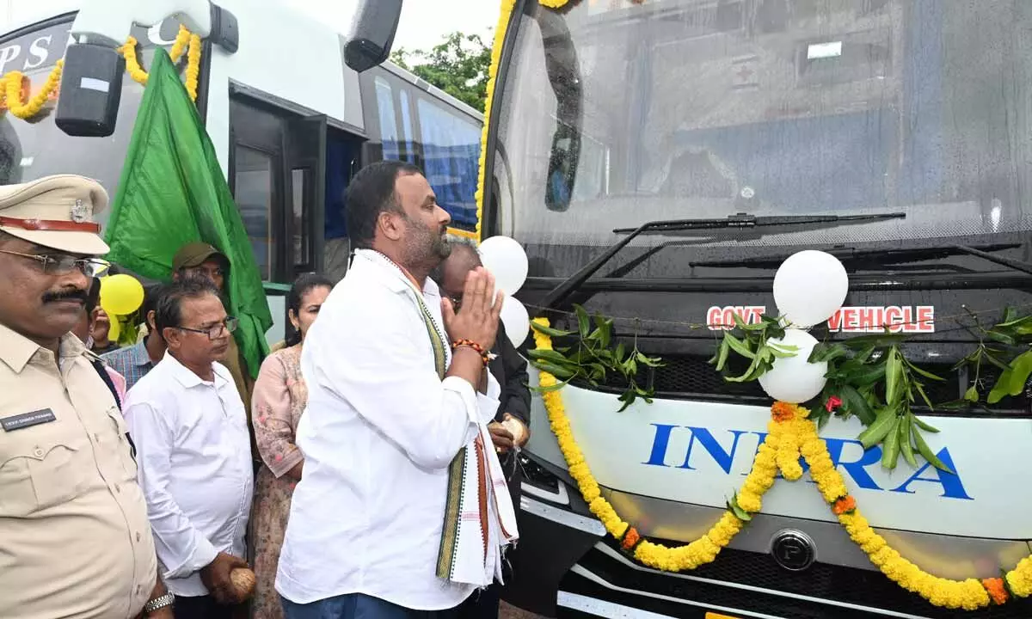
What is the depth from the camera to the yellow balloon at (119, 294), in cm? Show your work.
Edge pixels: (100, 294), (144, 294)
True size across the view ≈ 21.4 cm
Size in pixels = 144 - 100 = 44 px
Focal length ≈ 840 px
Depth = focal length * true size / size in pixels = 840 * 21.4 / 44 = 408.5 cm
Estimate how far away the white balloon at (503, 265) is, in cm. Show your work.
Edge pixels: (485, 239), (518, 291)
True size across the view ≈ 22.9 cm
Size in pixels = sqrt((518 - 485)^2 + (291 - 239)^2) = 62 px
Depth = focal length * true size / size in pixels = 840 * 22.9 / 62 = 310.3 cm
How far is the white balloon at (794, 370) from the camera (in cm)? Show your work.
Edge pixels: (792, 328), (792, 403)
True size across the view ≈ 22.2 cm
Size in pixels = 403 - 328 = 75 px
Depth = focal length * true size / size in pixels = 840 * 22.2 / 75 = 248.6 cm
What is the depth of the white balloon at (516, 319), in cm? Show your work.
Edge pixels: (505, 296), (522, 344)
True size across the view ≈ 18.7 cm
Size in pixels = sqrt((522 - 505)^2 + (344 - 296)^2) = 51 px
Depth = focal length * true size / size in pixels = 840 * 18.7 / 51 = 308.0 cm
